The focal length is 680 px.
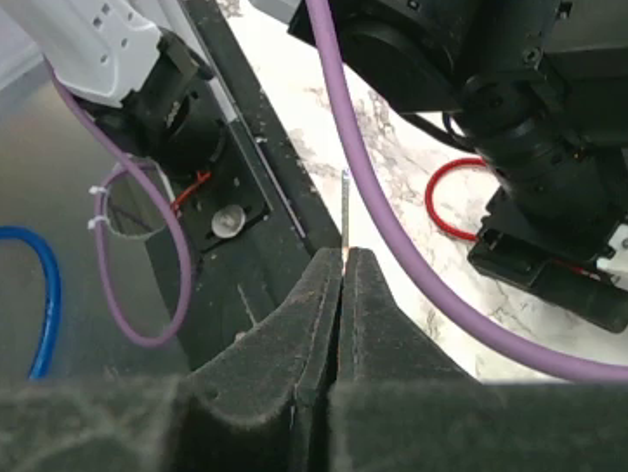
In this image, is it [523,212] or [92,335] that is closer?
[523,212]

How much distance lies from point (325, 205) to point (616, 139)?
0.319 m

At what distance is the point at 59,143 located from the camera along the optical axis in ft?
2.310

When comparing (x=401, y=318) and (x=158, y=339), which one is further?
(x=158, y=339)

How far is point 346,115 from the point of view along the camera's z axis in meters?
0.217

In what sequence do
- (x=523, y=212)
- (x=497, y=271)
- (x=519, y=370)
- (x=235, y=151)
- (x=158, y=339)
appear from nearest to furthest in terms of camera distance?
(x=523, y=212) < (x=497, y=271) < (x=519, y=370) < (x=158, y=339) < (x=235, y=151)

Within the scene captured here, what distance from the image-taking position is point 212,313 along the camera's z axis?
0.552m

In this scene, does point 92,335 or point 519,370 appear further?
point 92,335

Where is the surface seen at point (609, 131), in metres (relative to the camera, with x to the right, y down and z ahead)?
(0.113, -0.040, 0.249)

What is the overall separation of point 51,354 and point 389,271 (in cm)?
29.9

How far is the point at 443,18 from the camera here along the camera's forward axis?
0.229m

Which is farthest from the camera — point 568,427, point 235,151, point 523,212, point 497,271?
point 235,151

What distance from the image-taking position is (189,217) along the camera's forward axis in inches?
23.40

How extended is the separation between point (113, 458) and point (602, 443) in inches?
0.90

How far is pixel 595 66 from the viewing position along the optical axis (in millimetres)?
228

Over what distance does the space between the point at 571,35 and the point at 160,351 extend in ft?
1.384

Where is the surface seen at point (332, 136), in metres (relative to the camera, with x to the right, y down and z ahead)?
(0.016, -0.084, 0.570)

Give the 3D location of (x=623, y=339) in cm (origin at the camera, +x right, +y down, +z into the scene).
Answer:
(19.5, 6.5, 41.9)

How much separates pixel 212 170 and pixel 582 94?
0.405 m

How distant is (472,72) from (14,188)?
57.4cm

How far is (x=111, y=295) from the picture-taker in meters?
0.597

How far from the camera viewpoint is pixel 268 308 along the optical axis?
53.3cm

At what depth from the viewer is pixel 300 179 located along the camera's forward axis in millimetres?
573
